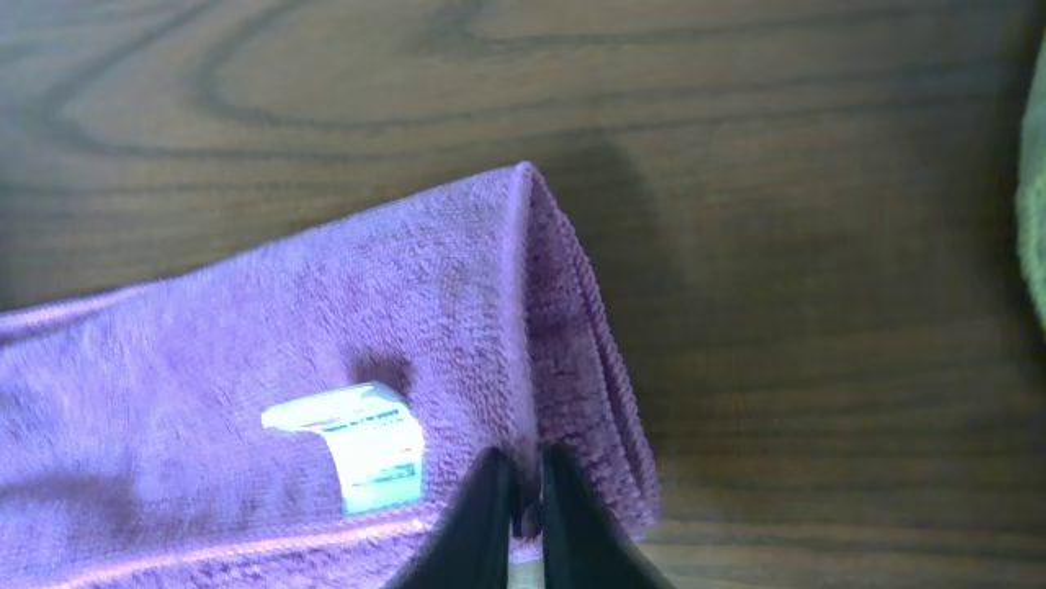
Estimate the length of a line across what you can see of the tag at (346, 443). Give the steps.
Actual size: about 3.2 cm
Opposite edges: (334, 392), (362, 511)
Size in the image = sqrt((362 - 334)^2 + (511 - 392)^2) = 122 px
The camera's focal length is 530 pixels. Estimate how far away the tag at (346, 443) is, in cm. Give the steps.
Distance = focal length * actual size / size in the image = 530 * 3.2 / 122 = 13.9 cm
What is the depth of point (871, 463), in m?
0.12
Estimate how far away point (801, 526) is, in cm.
12.3
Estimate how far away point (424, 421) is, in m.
0.13
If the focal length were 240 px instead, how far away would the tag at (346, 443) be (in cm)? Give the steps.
Distance = focal length * actual size / size in the image = 240 * 3.2 / 122 = 6.3 cm
